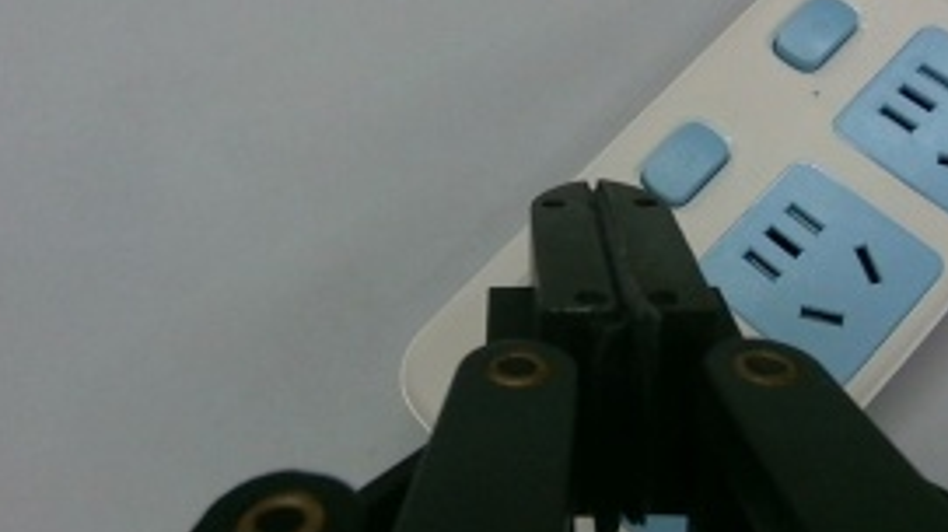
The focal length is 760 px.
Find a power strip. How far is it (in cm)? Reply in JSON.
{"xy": [844, 173], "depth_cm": 15.3}
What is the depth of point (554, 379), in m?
0.071
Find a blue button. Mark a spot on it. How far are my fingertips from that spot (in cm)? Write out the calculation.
Where the fingertips would meet: pixel (596, 243), depth ≈ 11.4 cm
Blue button: pixel (690, 162), depth ≈ 15.8 cm
Ahead = object depth − fingertip depth = 15.8 − 11.4 = 4.4 cm
Right of the fingertips ≈ 2.3 cm
Down from the fingertips ≈ -1.4 cm
Distance = √(ahead² + right² + down²) = √(4.4² + 2.3² + (-1.4)²) = 5.2 cm
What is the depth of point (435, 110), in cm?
21.3
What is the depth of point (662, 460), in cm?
8.1
